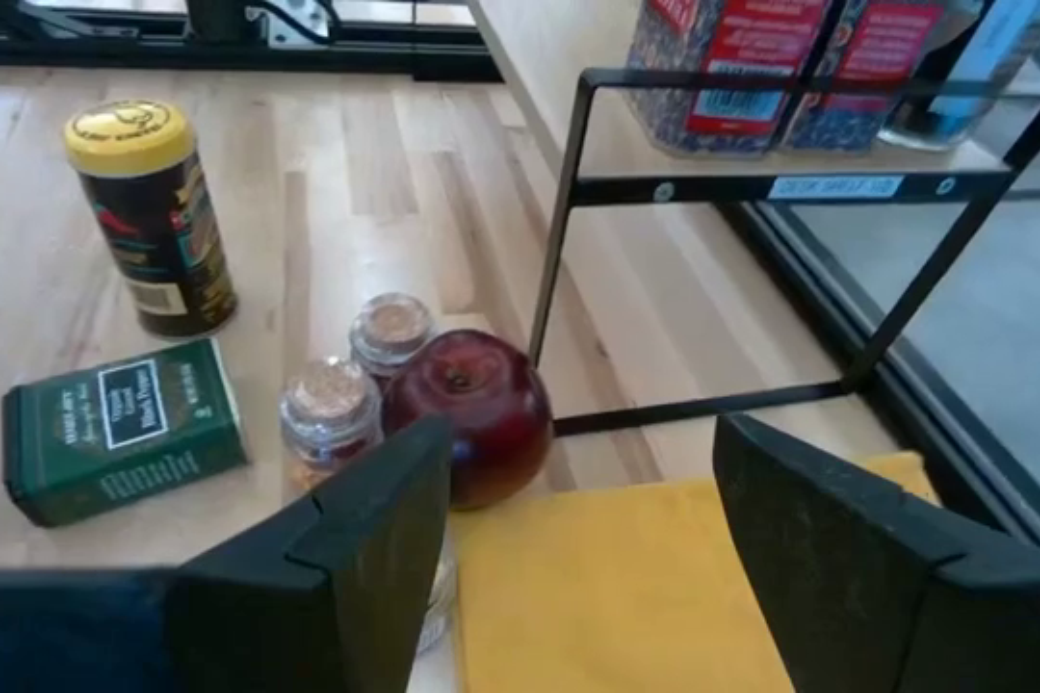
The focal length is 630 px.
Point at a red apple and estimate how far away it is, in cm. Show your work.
Location: (470, 378)
Edges: (418, 354), (533, 479)
Size in the image = √((533 − 418)² + (479 − 354)²) = 170 px
Actual size ≈ 6.7 cm
Distance = focal length × actual size / size in the image = 630 × 6.7 / 170 = 24.8 cm
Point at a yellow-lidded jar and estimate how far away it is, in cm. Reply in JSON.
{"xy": [131, 151], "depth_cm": 25.2}
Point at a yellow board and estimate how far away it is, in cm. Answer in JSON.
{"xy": [611, 607], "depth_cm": 25.0}
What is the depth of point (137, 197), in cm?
26.4
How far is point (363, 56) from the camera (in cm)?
55.0
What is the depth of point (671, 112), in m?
0.22
